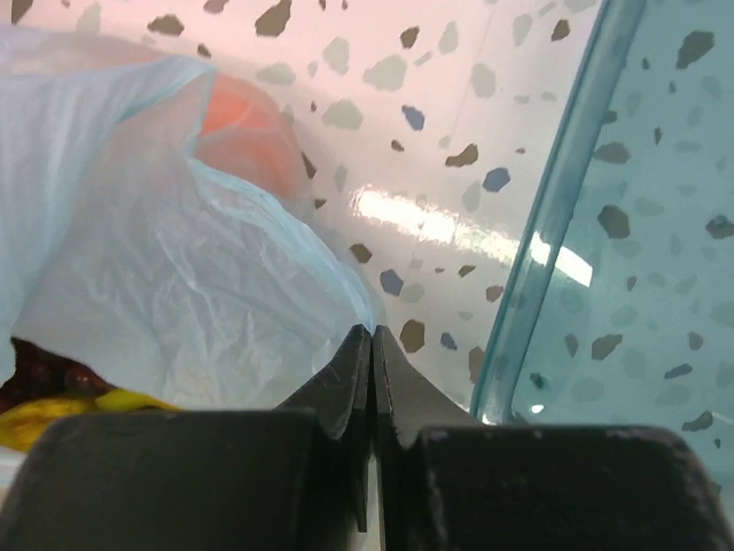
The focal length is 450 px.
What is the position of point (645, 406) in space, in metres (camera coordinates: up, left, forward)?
(-0.072, -0.157, 0.260)

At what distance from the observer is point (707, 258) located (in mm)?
253

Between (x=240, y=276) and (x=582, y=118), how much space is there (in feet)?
0.565

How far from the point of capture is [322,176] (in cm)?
24.8

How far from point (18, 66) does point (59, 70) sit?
2.1cm

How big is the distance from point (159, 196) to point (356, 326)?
15.4 centimetres

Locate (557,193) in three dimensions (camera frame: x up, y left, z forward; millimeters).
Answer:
(34, -68, 169)

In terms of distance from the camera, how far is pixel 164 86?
23.2cm

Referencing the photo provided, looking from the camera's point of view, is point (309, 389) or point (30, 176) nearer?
point (309, 389)

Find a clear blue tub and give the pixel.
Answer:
(642,230)

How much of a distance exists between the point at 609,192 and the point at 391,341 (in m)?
0.188

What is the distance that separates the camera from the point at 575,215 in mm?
250

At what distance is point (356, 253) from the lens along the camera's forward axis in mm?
252

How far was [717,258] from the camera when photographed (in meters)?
0.253

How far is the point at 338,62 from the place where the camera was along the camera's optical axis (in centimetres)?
24.3

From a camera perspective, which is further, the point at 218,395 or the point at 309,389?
the point at 218,395

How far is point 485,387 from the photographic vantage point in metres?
0.177
